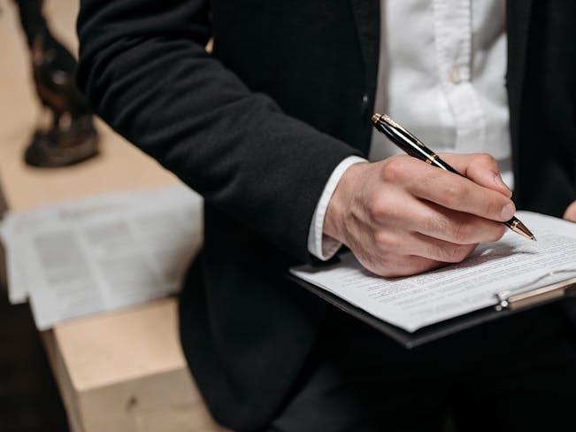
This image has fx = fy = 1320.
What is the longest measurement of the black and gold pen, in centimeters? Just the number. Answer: 14.0
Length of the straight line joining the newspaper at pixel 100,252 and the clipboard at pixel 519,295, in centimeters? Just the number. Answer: 67.8
